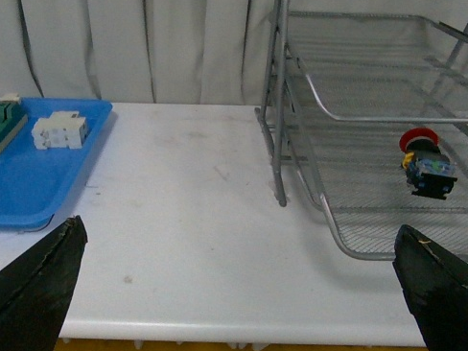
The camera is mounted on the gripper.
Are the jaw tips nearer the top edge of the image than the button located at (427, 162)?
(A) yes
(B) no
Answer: (B) no
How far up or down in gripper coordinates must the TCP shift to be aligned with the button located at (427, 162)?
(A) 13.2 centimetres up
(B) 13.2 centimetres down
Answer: (B) 13.2 centimetres down
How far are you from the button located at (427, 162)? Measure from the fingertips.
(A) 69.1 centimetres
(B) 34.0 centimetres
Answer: (B) 34.0 centimetres
